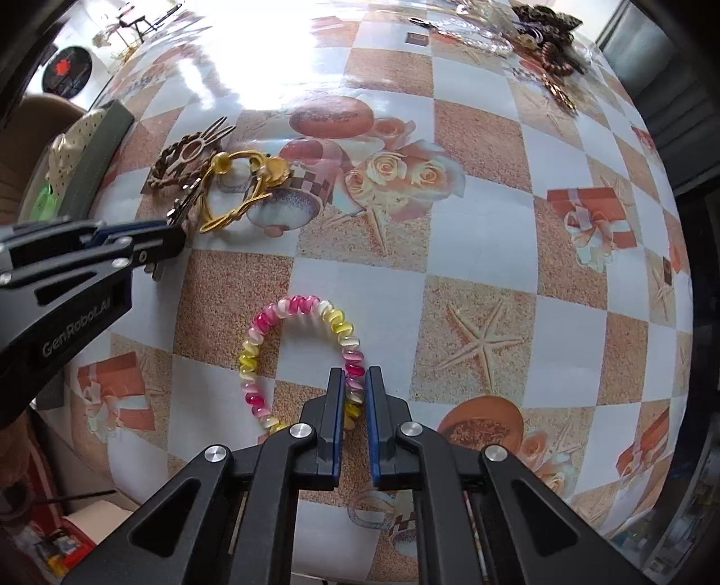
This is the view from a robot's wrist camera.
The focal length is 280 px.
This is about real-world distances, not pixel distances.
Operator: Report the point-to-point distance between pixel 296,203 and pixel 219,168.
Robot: 58 mm
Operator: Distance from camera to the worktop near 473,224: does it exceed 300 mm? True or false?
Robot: False
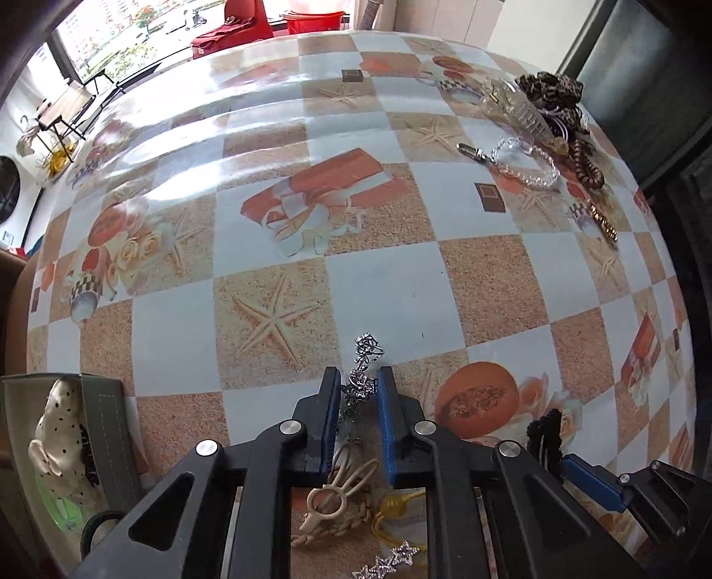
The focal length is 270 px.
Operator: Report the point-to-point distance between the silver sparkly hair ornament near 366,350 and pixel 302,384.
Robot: 37 mm
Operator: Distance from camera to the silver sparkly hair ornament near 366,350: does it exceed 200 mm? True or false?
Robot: False
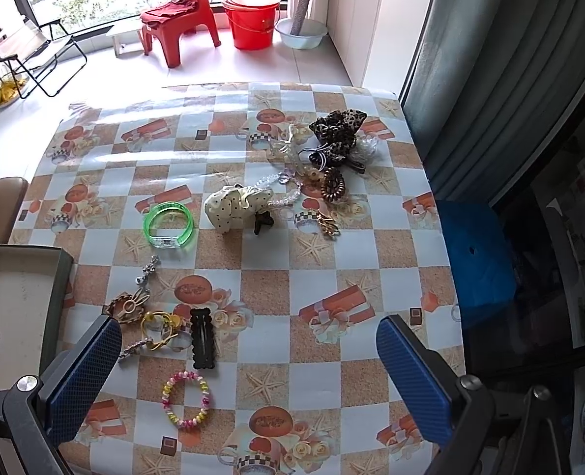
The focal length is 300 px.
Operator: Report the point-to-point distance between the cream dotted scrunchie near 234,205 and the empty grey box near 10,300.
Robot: 430 mm
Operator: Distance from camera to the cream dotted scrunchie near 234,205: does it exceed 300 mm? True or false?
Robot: True
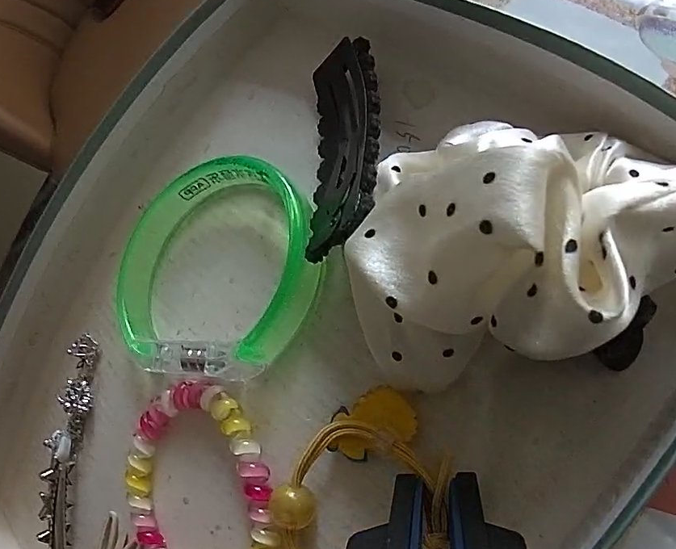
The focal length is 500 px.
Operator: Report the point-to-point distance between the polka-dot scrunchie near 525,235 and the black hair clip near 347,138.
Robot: 82 mm
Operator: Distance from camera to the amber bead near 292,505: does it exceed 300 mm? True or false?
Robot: False
